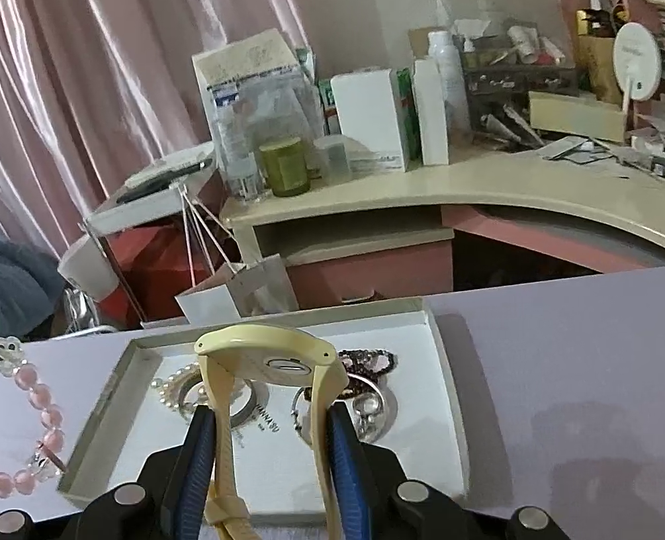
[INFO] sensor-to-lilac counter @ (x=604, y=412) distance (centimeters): 24.2
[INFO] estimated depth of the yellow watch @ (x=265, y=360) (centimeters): 12.6
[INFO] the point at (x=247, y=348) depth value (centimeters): 12.1
